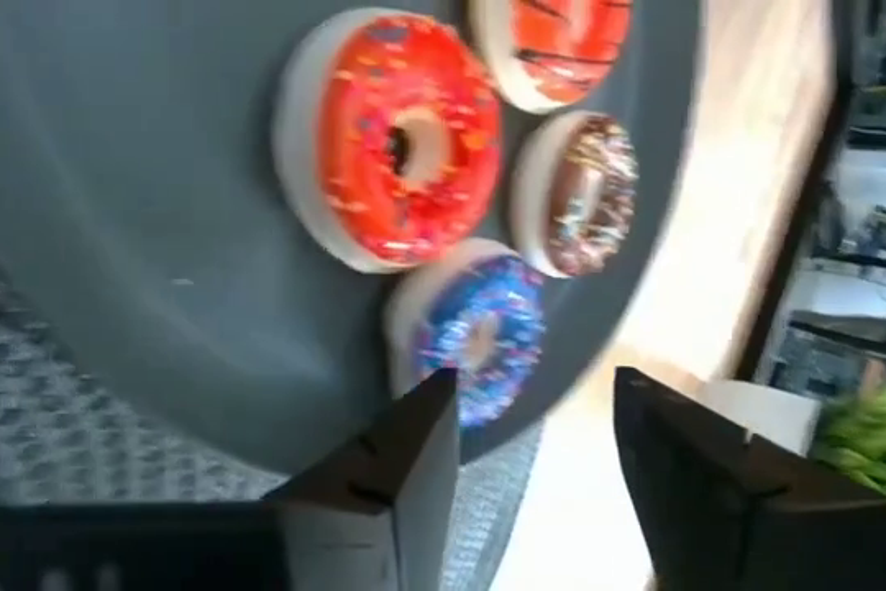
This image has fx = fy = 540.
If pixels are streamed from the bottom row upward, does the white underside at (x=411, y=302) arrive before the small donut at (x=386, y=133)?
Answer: Yes.
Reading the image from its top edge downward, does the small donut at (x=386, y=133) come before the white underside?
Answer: Yes.
